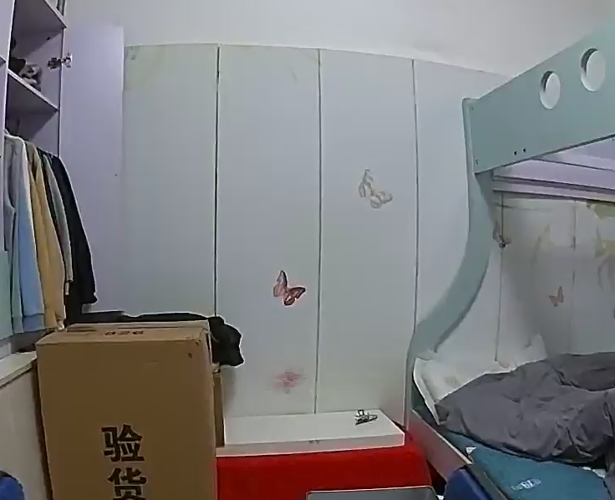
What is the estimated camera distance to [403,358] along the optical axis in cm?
204.0

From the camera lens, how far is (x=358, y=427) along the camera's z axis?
70.76 inches

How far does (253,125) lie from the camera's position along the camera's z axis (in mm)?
1960

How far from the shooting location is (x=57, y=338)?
3.938 feet

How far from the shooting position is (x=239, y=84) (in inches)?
76.99

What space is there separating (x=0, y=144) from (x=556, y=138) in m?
1.63

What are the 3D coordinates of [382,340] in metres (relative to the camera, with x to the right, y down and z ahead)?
(0.302, 0.353, 2.028)

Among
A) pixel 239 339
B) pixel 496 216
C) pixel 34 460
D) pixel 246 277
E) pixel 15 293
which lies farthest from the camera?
pixel 496 216

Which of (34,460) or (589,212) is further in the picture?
(589,212)

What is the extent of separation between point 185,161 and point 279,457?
1.13m

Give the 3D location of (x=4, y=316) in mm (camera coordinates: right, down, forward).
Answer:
(-803, 158, 1201)

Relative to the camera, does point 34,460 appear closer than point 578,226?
Yes

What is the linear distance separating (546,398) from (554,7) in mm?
1914

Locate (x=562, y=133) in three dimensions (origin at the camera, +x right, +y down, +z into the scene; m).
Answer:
(0.783, -0.375, 1.419)

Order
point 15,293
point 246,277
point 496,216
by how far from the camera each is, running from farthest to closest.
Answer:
point 496,216 > point 246,277 > point 15,293

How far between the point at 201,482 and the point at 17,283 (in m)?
0.74

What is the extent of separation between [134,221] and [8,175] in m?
0.63

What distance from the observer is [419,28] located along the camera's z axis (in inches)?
82.62

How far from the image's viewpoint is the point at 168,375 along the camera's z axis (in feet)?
3.91

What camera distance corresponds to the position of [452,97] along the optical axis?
2.09m

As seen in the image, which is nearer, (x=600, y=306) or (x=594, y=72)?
(x=594, y=72)

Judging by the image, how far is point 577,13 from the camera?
7.393 feet

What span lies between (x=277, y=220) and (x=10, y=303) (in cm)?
103.4
